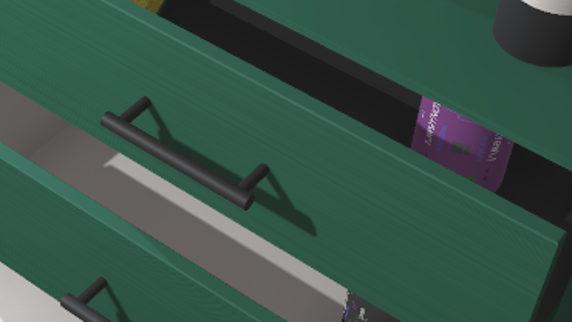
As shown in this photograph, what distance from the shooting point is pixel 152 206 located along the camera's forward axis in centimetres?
98.1

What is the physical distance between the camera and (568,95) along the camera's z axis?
0.695m

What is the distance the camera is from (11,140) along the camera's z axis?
3.200 ft

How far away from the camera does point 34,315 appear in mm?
906

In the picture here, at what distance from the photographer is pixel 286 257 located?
955mm

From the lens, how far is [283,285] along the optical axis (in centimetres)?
93.5

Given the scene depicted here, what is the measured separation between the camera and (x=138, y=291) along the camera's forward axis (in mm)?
821
